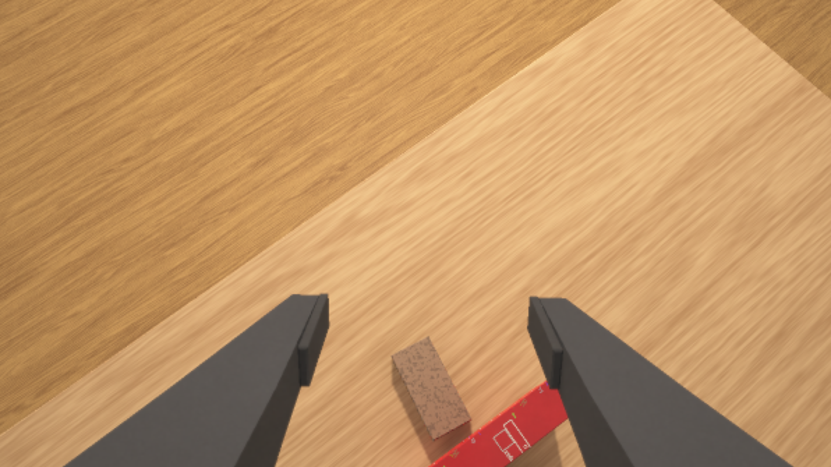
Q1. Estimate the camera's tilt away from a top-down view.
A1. 21°

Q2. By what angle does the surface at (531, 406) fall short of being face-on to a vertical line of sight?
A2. 0°

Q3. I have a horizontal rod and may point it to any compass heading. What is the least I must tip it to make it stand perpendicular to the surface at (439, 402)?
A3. 90°

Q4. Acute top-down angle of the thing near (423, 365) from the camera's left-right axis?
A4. 63°

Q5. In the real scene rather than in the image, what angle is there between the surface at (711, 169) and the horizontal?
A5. 0°

